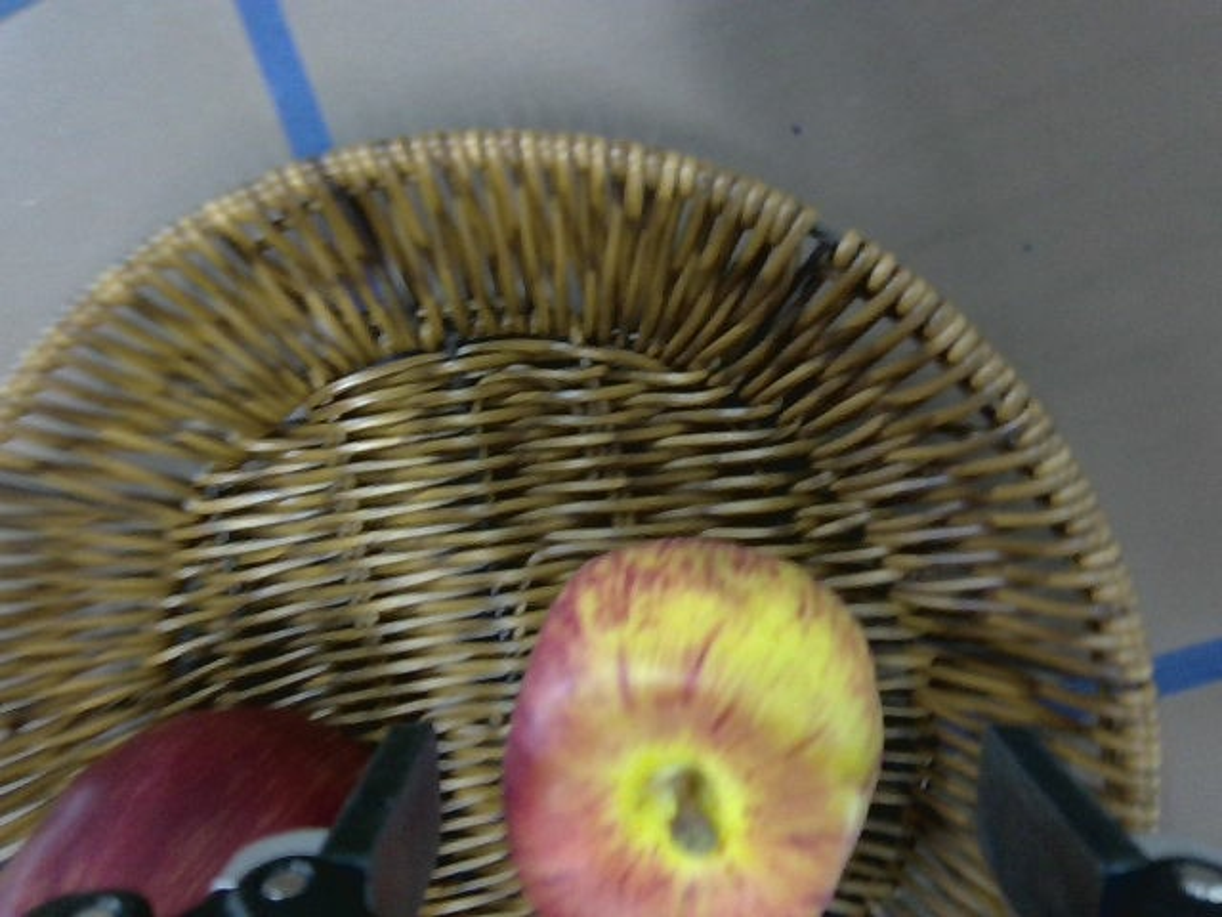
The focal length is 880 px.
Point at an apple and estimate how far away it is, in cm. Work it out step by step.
Pixel: (686, 734)
Edges: (512, 728), (881, 728)
Span in the image = 881 − 512 = 369 px
True span ≈ 5.5 cm
Distance = focal length × true span / span in the image = 880 × 5.5 / 369 = 13.1 cm
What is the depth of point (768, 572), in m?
0.134
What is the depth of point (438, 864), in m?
0.192
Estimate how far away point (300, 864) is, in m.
0.105
